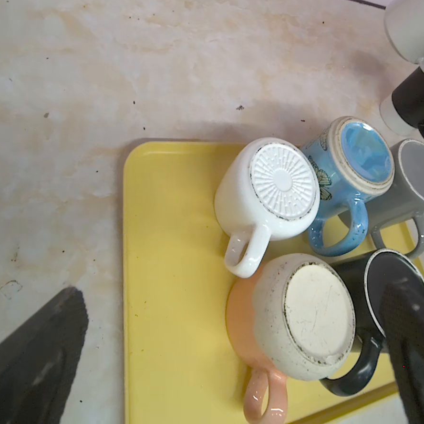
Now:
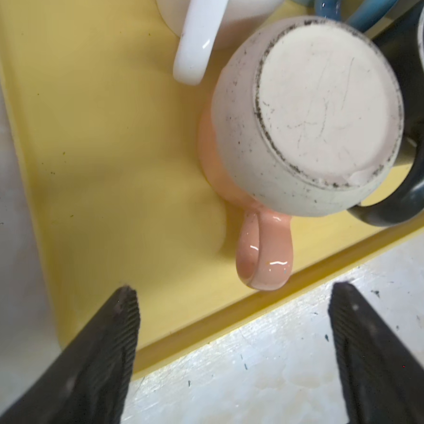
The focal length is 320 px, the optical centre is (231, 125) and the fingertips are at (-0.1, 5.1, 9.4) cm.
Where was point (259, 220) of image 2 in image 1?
[268, 377]
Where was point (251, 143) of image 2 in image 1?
[278, 328]
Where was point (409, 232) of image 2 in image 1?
[359, 407]
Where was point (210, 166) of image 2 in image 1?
[235, 330]
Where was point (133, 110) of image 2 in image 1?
[191, 277]
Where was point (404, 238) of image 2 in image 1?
[356, 411]
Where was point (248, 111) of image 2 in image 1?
[279, 309]
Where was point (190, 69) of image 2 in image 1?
[244, 272]
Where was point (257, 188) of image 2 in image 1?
[276, 355]
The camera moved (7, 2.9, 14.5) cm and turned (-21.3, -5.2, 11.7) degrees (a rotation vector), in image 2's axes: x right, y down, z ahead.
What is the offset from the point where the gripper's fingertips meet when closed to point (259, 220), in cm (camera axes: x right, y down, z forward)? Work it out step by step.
In image 1: (268, 377)
Lens distortion: small
Without the rotation = (268, 377) rotated by (21.3, 5.2, -11.7) degrees = (320, 213)
Parallax in x = 320 - 259 = 61 px
Pixels from centre = 320 - 231 = 89 px
Depth = (focal length × move right - pixels from centre × move ahead) / parallax = (320 × 7 - 89 × 14.5) / 61 = (2240 - 1290.5) / 61 = 949.5 / 61 = 15.6 cm
Right of the camera ≈ 1.3 cm
Down from the camera ≈ 4.3 cm
From the fingertips = (right, down, depth) - fingertips = (1.3, 4.3, 15.6) - (-0.1, 5.1, 9.4) = (1.4, -0.8, 6.2) cm
Between the fingers? no
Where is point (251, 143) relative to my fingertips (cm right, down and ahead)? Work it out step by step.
In image 1: (278, 328)
Lens distortion: small
Without the rotation = (278, 328) rotated by (21.3, 5.2, -11.7) degrees = (324, 177)
Parallax in x = 324 - 251 = 73 px
Pixels from centre = 324 - 231 = 93 px
Depth = (focal length × move right - pixels from centre × move ahead) / parallax = (320 × 7 - 93 × 14.5) / 73 = (2240 - 1348.5) / 73 = 891.5 / 73 = 12.2 cm
Right of the camera = (x - centre x) × depth / focal length = (251 - 231) × 12.2 / 320 = 0.8 cm
Down from the camera = (y - centre y) × depth / focal length = (143 - 125) × 12.2 / 320 = 0.7 cm
From the fingertips = (right, down, depth) - fingertips = (0.8, 0.7, 12.2) - (-0.1, 5.1, 9.4) = (0.9, -4.4, 2.8) cm
Between the fingers? no
